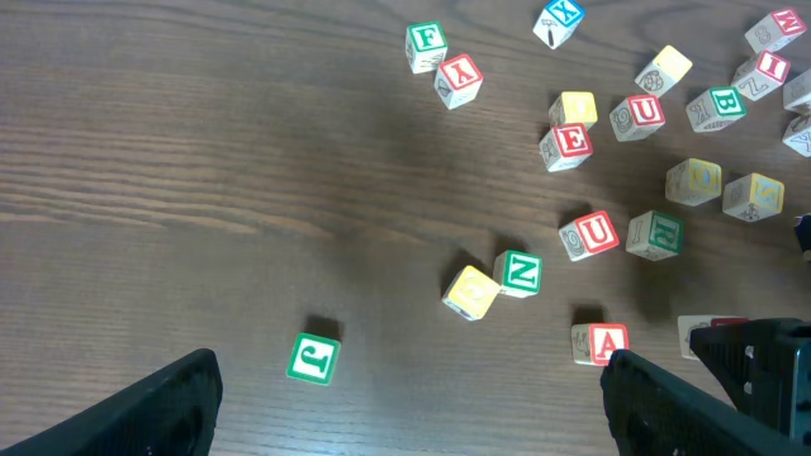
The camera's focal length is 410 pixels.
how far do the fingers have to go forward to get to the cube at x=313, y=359 Still 14.5 cm.
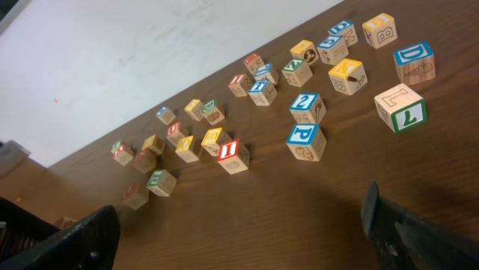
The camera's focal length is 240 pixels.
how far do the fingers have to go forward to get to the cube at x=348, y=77 Still 22.3 cm.
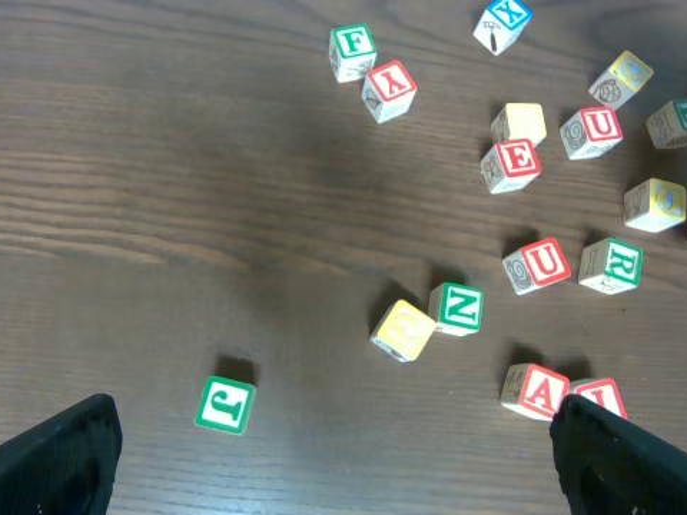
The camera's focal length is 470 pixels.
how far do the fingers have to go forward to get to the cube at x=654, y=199 Still 26.5 cm.
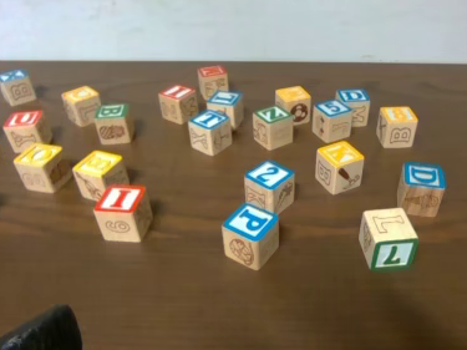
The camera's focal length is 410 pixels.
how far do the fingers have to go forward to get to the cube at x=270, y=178 Still 22.0 cm.
